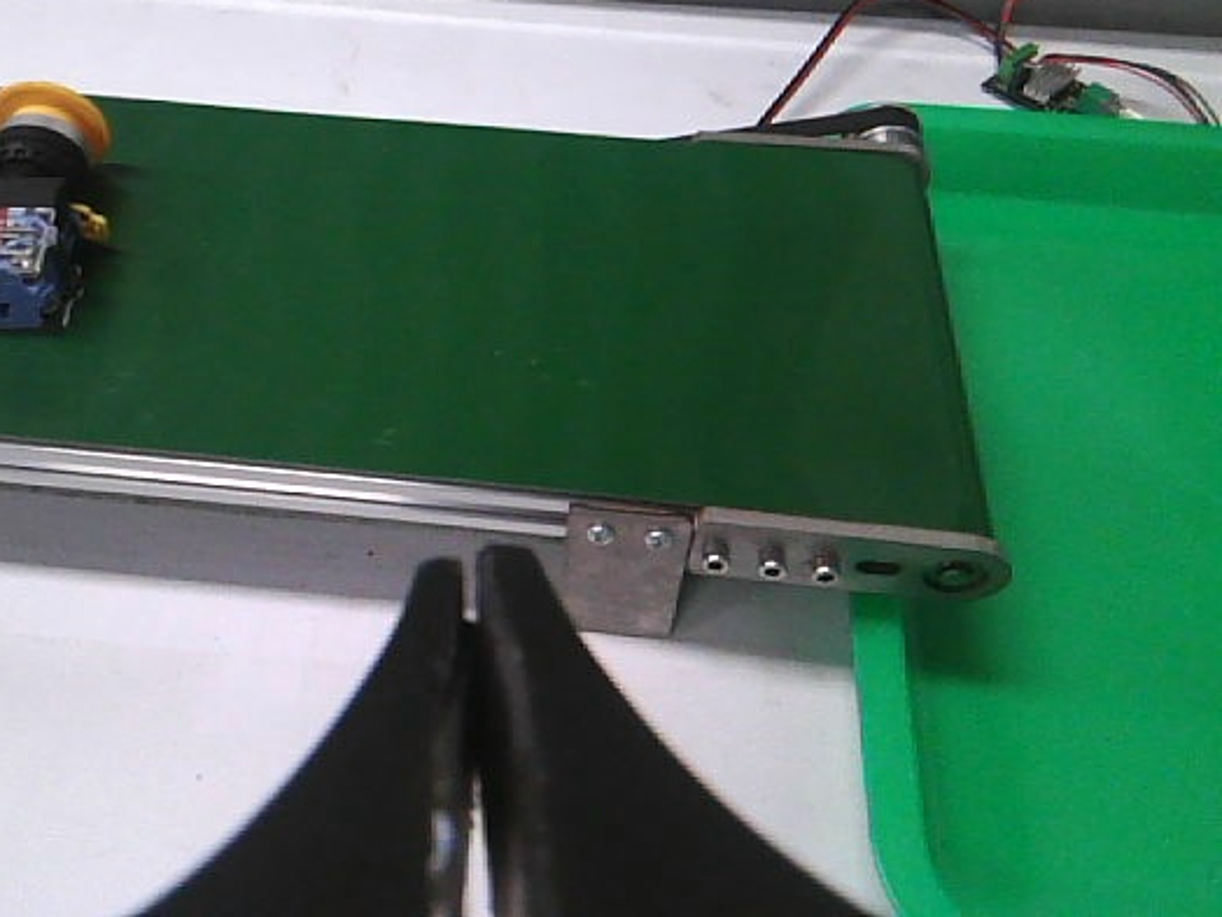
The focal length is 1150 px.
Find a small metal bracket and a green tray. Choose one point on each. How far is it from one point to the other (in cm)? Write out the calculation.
Small metal bracket: at (623, 549), depth: about 31.2 cm
Green tray: at (1043, 719), depth: about 33.0 cm
Difference across the image: about 13.2 cm
Depth difference = 33.0 - 31.2 = 1.8 cm
Distance = sqrt(difference across the image^2 + depth difference^2) = sqrt(13.2^2 + 1.8^2) = 13.3 cm
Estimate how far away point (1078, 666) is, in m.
0.339
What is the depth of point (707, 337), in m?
0.339
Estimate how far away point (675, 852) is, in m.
0.065
